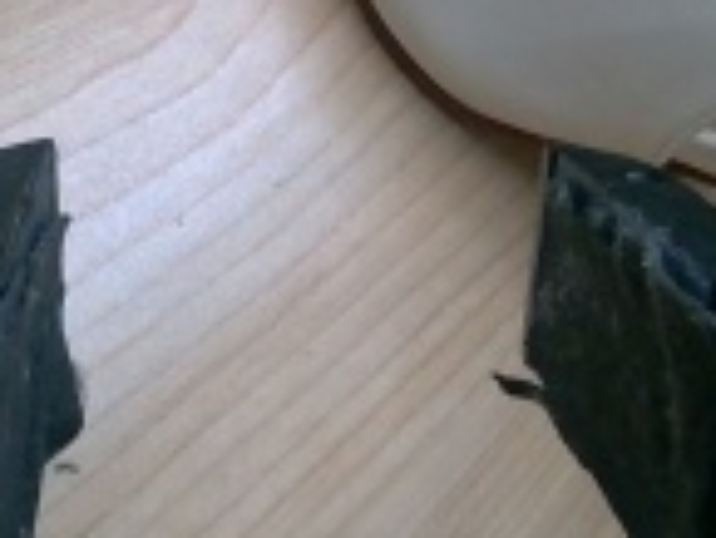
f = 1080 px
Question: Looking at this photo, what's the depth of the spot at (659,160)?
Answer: Its depth is about 16.8 centimeters.

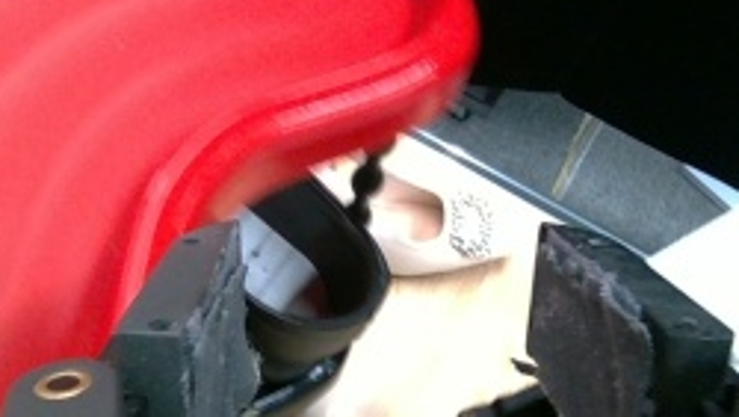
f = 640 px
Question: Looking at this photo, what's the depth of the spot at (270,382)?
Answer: Its depth is about 32.9 centimeters.

